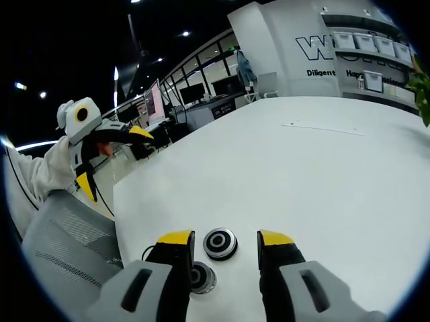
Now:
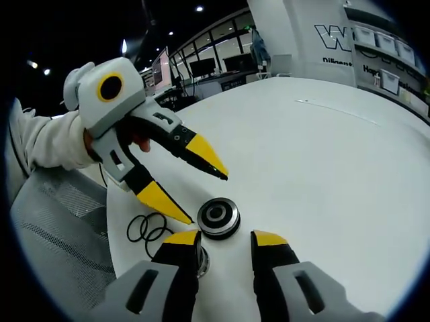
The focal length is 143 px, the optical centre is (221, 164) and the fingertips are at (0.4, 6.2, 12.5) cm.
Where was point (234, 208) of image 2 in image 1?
[231, 235]
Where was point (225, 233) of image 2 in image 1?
[227, 255]
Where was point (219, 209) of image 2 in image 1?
[220, 237]
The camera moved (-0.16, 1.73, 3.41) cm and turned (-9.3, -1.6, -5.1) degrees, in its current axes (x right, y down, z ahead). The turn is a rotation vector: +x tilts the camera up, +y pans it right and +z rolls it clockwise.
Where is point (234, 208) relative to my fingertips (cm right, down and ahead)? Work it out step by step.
In image 1: (231, 235)
Lens distortion: small
With the camera's turn undone = (231, 235) rotated by (9.3, 1.6, 5.1) degrees = (229, 209)
Disparity in x = 229 - 234 = -5 px, too small to triangulate
Depth ≈ 13.1 cm
Right of the camera = (x - centre x) · depth / focal length = (234 - 221) · 13.1 / 143 = 1.2 cm
Down from the camera = (y - centre y) · depth / focal length = (208 - 164) · 13.1 / 143 = 4.0 cm
From the fingertips = (right, down, depth) - fingertips = (1.2, 4.0, 13.1) - (0.4, 6.2, 12.5) = (0.8, -2.2, 0.6) cm
Is that point where the fingertips would close? no
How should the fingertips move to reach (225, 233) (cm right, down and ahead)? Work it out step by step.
In image 1: (227, 255)
Lens distortion: too large to triangulate
Depth ≈ 11.8 cm
Right of the camera ≈ 0.4 cm
Down from the camera ≈ 6.2 cm
From the fingertips = (right, down, depth) - fingertips = (0.4, 6.2, 11.8) - (0.4, 6.2, 12.5) = (0.0, 0.0, -0.7) cm
Is that point where the fingertips would close? yes
